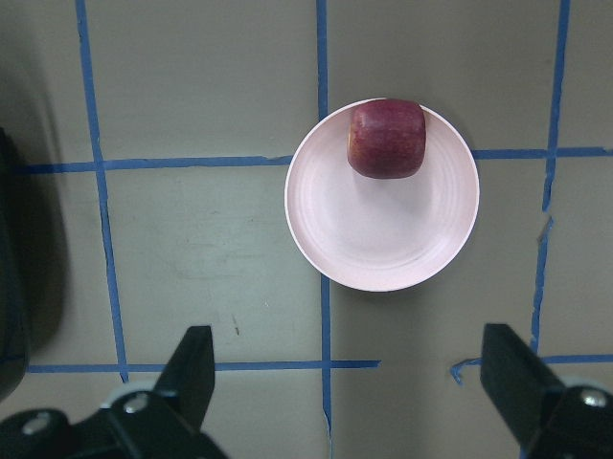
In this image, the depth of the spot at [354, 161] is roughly 16.2in.
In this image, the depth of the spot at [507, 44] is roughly 17.6in.
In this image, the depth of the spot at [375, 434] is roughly 21.2in.
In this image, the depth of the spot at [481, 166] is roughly 18.6in.
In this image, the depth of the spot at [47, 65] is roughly 17.9in.
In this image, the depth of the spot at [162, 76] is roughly 17.9in.
